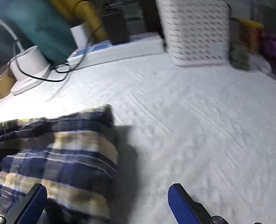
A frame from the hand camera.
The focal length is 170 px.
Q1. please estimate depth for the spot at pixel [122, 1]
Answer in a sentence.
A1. The spot at pixel [122, 1] has a depth from the camera of 24.8cm.

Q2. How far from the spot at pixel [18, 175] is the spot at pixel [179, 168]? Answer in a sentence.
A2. As the crow flies, the spot at pixel [179, 168] to the spot at pixel [18, 175] is 13.3cm.

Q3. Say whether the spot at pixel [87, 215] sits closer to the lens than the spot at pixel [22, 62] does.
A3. Yes

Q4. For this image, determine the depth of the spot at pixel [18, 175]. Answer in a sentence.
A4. The camera sees the spot at pixel [18, 175] at a depth of 10.4cm.

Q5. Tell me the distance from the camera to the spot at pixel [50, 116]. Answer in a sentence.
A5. The spot at pixel [50, 116] has a depth from the camera of 20.6cm.

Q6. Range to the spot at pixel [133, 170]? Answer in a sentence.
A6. The camera sees the spot at pixel [133, 170] at a depth of 12.9cm.

